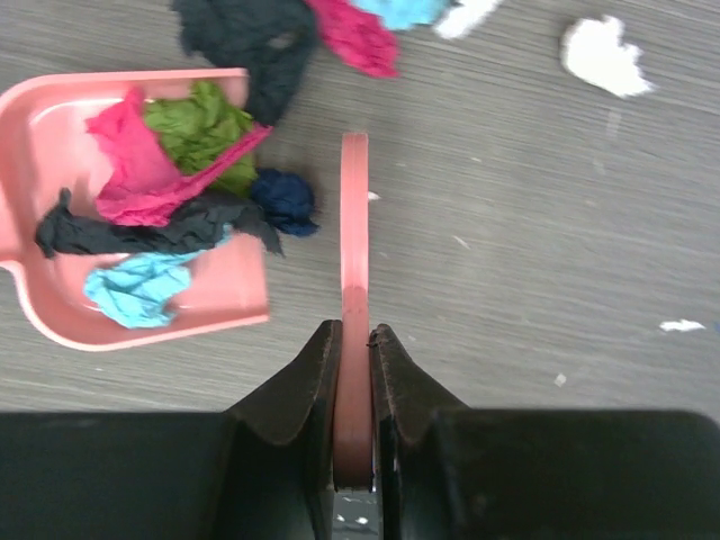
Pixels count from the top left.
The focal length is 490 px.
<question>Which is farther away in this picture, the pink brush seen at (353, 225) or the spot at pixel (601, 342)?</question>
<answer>the spot at pixel (601, 342)</answer>
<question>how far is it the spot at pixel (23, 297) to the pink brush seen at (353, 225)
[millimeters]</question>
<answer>approx. 188 mm</answer>
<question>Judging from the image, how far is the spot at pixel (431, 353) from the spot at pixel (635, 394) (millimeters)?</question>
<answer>approx. 153 mm</answer>
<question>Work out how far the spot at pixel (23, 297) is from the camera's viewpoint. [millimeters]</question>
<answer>approx. 243 mm</answer>
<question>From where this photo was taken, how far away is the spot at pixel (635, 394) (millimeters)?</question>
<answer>approx. 342 mm</answer>
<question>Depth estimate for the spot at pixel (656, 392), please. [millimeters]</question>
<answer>approx. 343 mm</answer>
